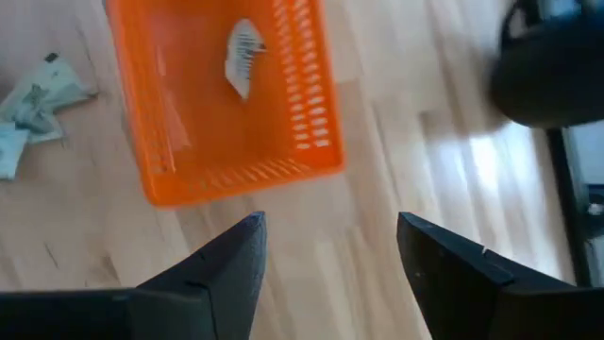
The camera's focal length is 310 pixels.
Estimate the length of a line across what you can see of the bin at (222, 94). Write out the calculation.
Physical size ≈ 11.4 cm
Edge pixels: (126, 105), (331, 76)
Apparent size = √((331 - 126)² + (105 - 76)²) = 207 px
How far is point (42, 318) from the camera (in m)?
0.036
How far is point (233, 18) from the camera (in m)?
0.213
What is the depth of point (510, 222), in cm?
32.6
